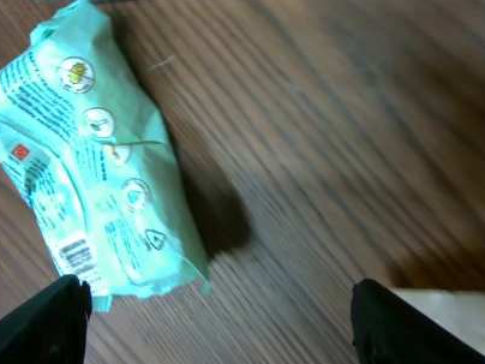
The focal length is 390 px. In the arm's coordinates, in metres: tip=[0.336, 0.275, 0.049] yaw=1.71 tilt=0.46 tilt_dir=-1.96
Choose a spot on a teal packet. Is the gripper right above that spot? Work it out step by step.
Teal packet: at (65, 114)
Spot straight below the gripper: (288, 221)
Offset right in the picture ~ -0.082 m
Offset up in the picture ~ 0.039 m
Picture right, in the arm's axes = (cos(yaw), sin(yaw)) = (cos(1.71), sin(1.71)) = (-0.139, 0.990)
Picture up, in the arm's axes = (-sin(yaw), cos(yaw)) = (-0.990, -0.139)
Move = offset right * picture right + offset up * picture up = -0.082 * (-0.139, 0.990) + 0.039 * (-0.990, -0.139) = (-0.027, -0.087) m
Goal = tip + move = (0.336, 0.275) + (-0.027, -0.087) = (0.309, 0.188) m
Length of the move = sqrt((-0.027)**2 + (-0.087)**2) = 0.091 m
Lined up (within 0.02 m)? 0.091 >= 0.02, so no
